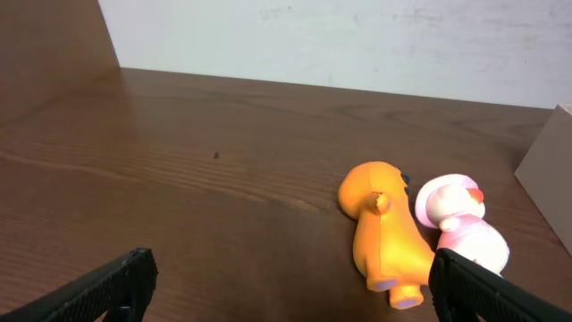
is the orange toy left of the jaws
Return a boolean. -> False
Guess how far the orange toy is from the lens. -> 0.224 m.
